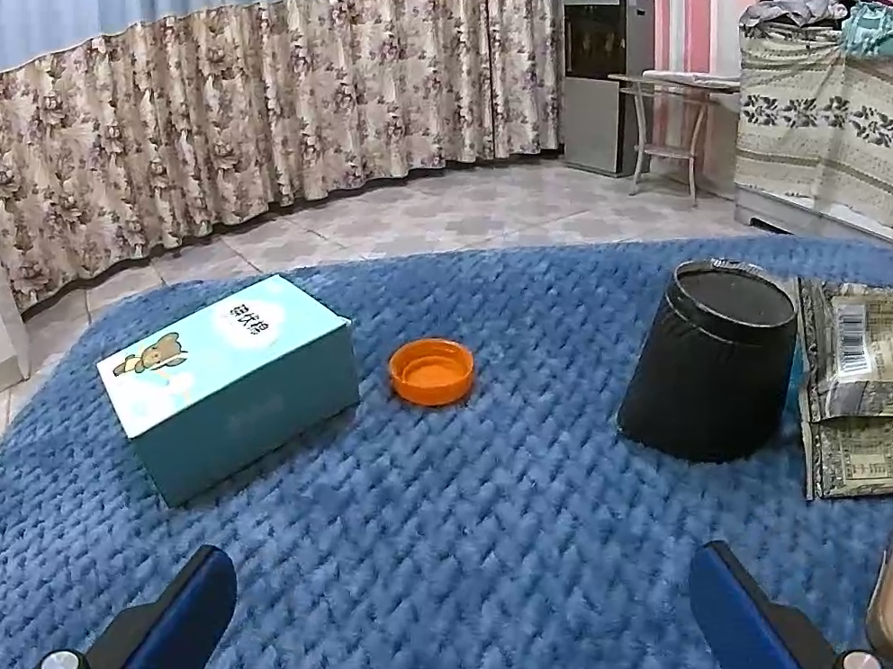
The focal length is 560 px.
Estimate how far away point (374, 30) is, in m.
2.04
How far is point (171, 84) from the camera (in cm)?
163.4
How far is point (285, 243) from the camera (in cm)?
195.3
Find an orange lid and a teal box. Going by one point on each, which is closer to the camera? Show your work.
Orange lid: pixel (431, 372), depth: about 27.3 cm
Teal box: pixel (216, 388), depth: about 20.8 cm
Compare the depths: 20.8 < 27.3
Closer: teal box
